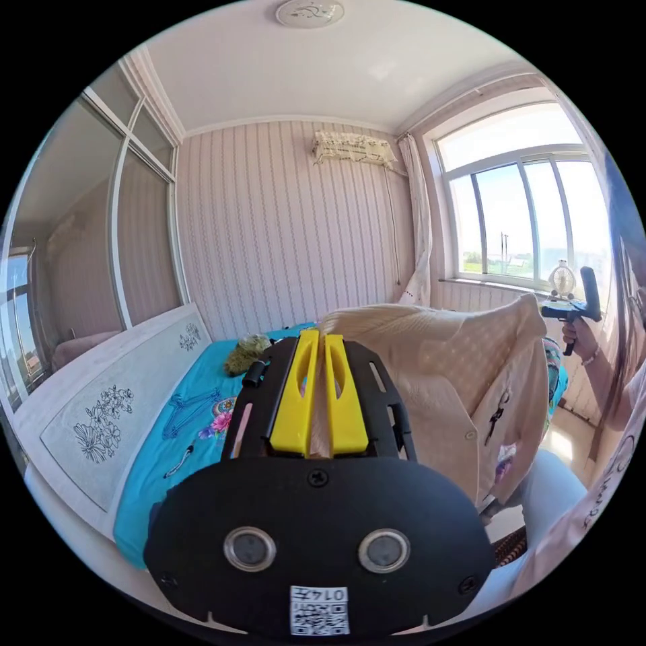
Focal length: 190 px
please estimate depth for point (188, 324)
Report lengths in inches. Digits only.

56.0

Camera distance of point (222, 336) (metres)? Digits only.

1.861

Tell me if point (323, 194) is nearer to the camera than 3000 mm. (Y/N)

Y

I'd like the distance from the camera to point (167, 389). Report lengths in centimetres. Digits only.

90.2

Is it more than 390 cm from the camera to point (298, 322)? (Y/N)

N

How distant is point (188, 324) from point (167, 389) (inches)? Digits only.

27.7

